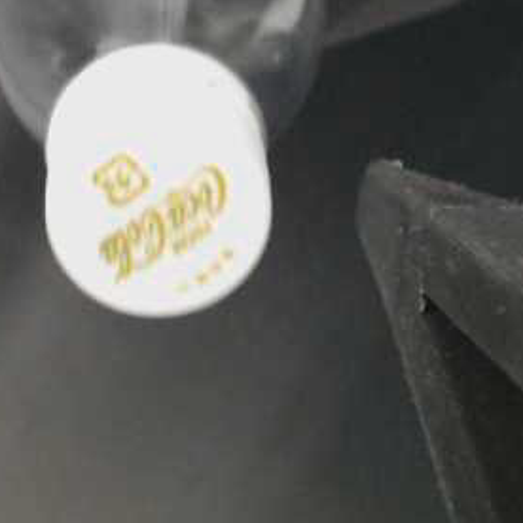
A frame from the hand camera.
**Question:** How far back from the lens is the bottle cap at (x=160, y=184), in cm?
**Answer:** The bottle cap at (x=160, y=184) sits about 16.9 centimeters away.

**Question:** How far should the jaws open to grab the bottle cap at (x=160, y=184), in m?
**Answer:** Around 0.031 meters across.

